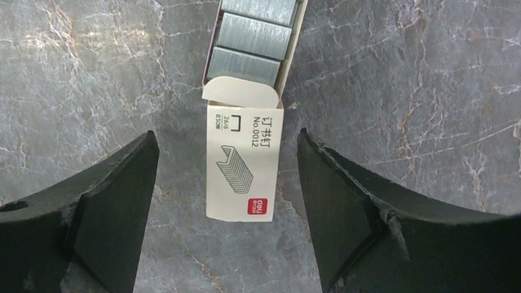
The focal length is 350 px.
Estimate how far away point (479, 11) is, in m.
0.144
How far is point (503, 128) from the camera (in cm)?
16.2
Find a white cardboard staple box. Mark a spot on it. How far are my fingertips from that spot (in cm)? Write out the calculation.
Where the fingertips would meet: pixel (226, 138), depth ≈ 15.0 cm
White cardboard staple box: pixel (245, 102), depth ≈ 13.8 cm
Forward = object depth - fingertip depth = 13.8 - 15.0 = -1.2 cm
Right of the fingertips ≈ 0.8 cm
Down from the fingertips ≈ -1.5 cm
Distance = √(forward² + right² + down²) = √((-1.2)² + 0.8² + (-1.5)²) = 2.1 cm
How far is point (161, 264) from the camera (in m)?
0.187
